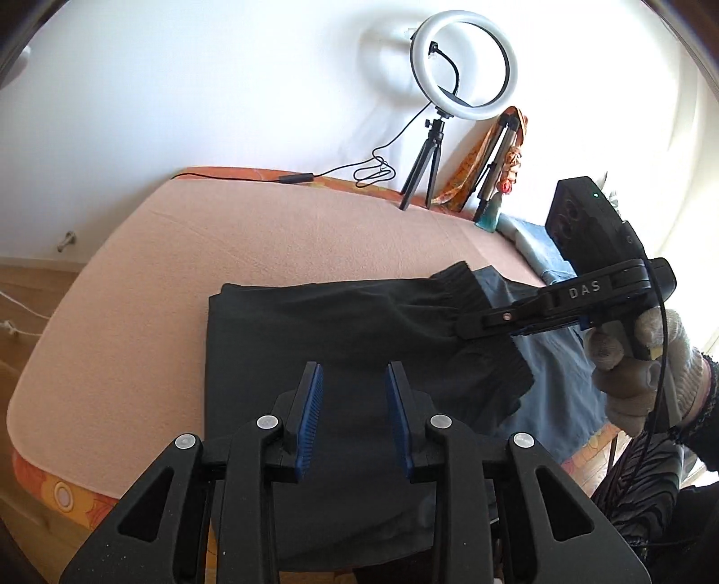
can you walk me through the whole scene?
a dark garment is laid out on a rounded surface with a peach-pink cover, and a gloved hand on the right is using a black gripper marked das on it. a ring light on a tripod stands at the back against a white wall, next to some orange patterned fabric. the black jaws of another gripper reach in from the bottom.
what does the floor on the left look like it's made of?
it looks like wood.
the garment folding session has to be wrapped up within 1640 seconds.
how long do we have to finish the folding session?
you have 1640 seconds.
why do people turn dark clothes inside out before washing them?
it helps keep the outside from fading and wearing.
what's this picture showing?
it shows someone in a glove using a handheld gripper to handle a dark piece of clothing on a padded, cloth-covered surface.
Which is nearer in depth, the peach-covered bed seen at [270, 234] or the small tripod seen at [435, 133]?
peach-covered bed
